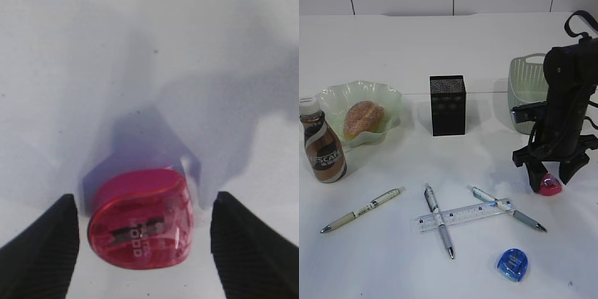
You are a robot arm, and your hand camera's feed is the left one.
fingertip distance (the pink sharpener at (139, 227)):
1.0 centimeters.
